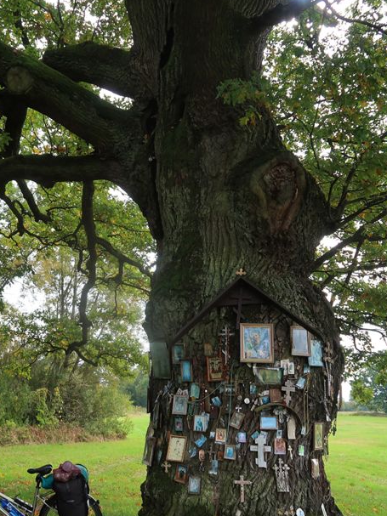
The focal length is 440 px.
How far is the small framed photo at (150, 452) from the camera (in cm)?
483.2
